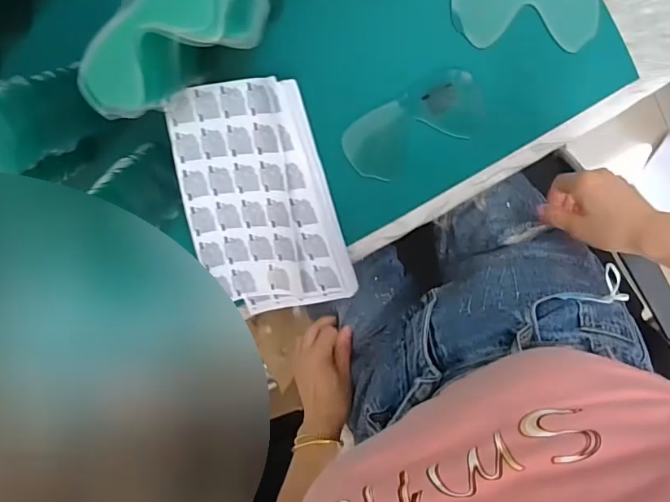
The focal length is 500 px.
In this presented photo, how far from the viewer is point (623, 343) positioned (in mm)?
358

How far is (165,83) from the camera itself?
1.335ft

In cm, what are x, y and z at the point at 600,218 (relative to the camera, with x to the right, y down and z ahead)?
(23.2, -2.4, 39.8)

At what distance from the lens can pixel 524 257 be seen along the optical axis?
474 mm

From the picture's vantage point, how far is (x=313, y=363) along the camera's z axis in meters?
0.557

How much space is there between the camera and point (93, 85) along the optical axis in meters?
0.380

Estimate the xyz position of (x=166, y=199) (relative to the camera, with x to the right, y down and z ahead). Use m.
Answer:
(-0.192, -0.054, 0.544)

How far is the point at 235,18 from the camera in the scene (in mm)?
360

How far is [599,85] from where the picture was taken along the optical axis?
18.01 inches

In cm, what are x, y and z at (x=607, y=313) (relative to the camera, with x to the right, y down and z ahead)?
(22.9, 5.9, 38.2)

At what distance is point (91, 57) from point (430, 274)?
1.736 ft

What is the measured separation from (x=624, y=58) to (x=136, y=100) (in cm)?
47.9

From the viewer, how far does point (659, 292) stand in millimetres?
645

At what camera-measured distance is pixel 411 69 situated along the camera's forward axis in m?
0.483
